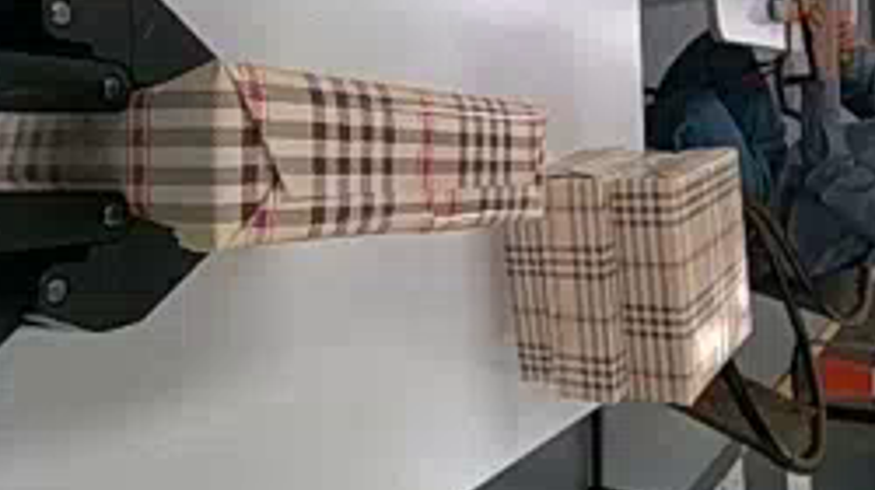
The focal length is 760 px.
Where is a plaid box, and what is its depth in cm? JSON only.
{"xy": [628, 264], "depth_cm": 34.9}
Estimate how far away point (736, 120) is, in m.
1.81
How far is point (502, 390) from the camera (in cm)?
38.3
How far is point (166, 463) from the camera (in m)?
0.23
